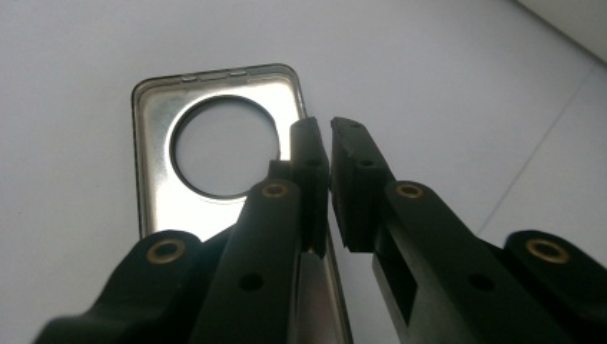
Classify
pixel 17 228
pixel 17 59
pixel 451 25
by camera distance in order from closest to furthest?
pixel 17 228 → pixel 17 59 → pixel 451 25

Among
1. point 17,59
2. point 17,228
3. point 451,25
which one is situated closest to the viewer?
point 17,228

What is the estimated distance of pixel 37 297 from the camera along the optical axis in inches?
4.98

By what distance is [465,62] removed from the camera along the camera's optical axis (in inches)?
7.19

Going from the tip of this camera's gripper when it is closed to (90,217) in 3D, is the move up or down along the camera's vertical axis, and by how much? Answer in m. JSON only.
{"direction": "down", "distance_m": 0.025}

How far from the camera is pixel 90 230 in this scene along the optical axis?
13.6 centimetres

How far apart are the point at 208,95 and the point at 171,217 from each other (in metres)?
0.064

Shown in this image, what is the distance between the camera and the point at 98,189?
0.463ft

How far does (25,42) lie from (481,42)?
0.831ft

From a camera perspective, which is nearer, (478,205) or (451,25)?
(478,205)

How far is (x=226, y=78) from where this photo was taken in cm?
16.4

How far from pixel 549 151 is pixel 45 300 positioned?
25.3 centimetres

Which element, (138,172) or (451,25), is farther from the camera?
(451,25)

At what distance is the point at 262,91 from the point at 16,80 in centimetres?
12.0

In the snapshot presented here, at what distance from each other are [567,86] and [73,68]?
0.276 m

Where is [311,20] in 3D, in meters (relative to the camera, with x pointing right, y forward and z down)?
(0.004, 0.181, -0.088)

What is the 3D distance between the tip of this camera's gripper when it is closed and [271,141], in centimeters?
5.4

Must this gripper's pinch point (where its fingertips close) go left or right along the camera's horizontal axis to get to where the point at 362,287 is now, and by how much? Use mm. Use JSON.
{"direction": "right", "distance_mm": 22}

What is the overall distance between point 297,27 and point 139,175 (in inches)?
4.58

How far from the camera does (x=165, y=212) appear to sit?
14.1 centimetres

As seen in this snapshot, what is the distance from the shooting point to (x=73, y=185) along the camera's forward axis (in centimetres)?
14.0

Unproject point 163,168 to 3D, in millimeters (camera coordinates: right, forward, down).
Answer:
(-66, 147, -2)

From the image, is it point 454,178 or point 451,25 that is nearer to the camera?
point 454,178

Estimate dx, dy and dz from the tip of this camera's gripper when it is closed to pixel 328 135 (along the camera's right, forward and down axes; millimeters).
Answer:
(8, 52, -14)

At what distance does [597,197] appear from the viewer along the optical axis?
0.164 meters

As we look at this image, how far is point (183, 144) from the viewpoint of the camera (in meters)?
0.151

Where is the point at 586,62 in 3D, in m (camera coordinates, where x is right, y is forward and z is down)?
(0.174, 0.190, -0.068)
